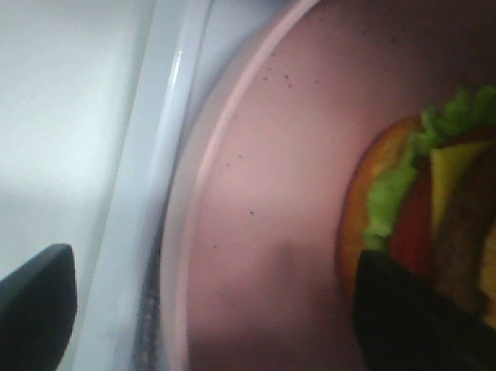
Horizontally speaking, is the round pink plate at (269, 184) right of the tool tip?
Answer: yes
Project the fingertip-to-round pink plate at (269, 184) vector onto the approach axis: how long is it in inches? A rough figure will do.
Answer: Looks like 2 inches.
